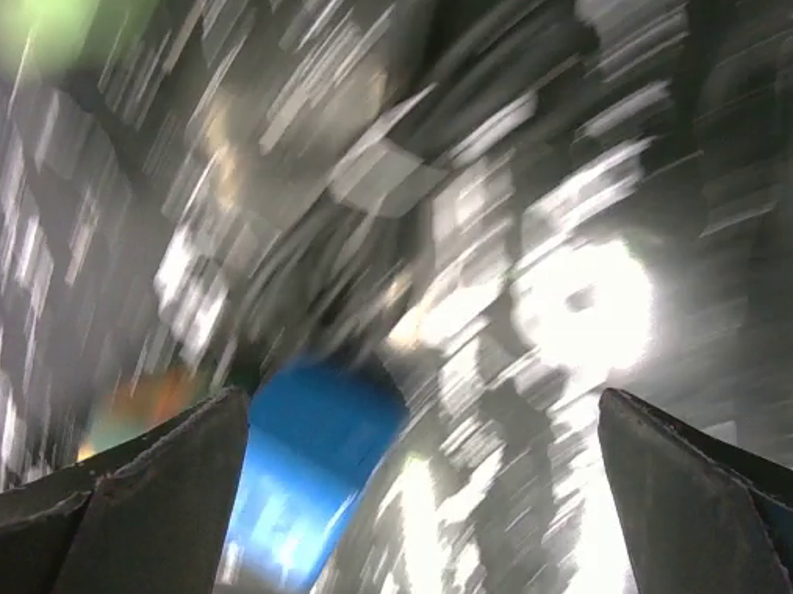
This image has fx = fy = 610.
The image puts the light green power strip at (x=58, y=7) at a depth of 0.21 meters.
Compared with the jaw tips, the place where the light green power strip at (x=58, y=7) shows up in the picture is higher.
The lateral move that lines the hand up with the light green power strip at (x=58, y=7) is 0.12 meters to the left.
